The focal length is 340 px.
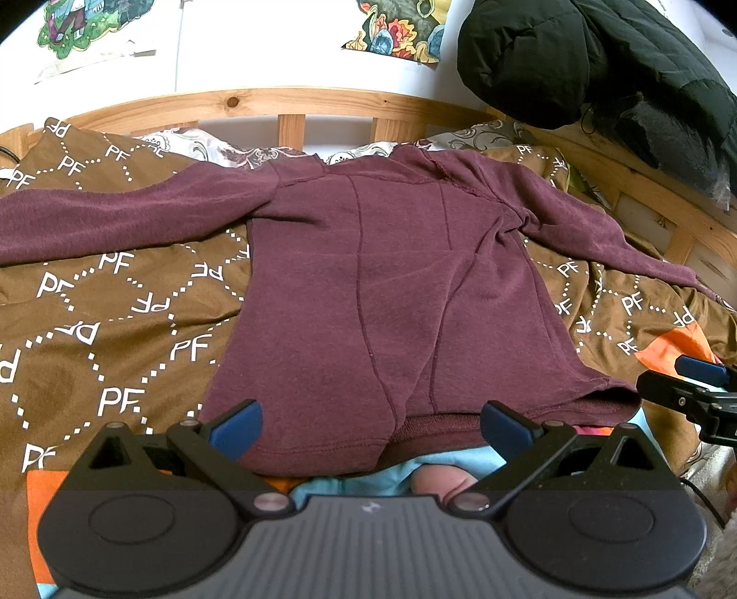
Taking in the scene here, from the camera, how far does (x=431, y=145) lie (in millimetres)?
598

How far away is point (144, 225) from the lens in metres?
0.272

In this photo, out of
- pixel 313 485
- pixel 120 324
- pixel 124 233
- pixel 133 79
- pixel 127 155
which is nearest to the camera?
pixel 313 485

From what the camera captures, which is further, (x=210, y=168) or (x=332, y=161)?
(x=332, y=161)

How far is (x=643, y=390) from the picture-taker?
167mm

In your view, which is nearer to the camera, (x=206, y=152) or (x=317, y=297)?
(x=317, y=297)

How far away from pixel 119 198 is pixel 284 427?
0.316 m

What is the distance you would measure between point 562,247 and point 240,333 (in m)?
0.421

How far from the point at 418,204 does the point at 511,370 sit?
10.79 inches

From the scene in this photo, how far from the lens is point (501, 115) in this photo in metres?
0.681

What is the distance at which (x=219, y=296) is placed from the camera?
0.286m

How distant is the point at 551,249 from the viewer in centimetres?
43.6

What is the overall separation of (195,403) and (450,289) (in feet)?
0.806

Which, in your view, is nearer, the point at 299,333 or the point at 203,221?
the point at 299,333

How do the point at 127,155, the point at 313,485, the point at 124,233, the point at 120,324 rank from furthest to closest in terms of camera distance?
the point at 127,155
the point at 124,233
the point at 120,324
the point at 313,485

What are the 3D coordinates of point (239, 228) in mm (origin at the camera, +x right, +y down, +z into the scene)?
(-159, -106, 375)

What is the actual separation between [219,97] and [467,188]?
0.433 m

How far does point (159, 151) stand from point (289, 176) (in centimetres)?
19.8

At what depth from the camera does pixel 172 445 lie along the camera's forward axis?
0.252 ft

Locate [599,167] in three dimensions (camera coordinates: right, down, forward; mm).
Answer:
(473, -315, 545)

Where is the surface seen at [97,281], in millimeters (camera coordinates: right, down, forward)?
(-244, -32, 228)

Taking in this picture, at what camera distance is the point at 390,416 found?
198 mm

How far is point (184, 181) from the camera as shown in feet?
1.133
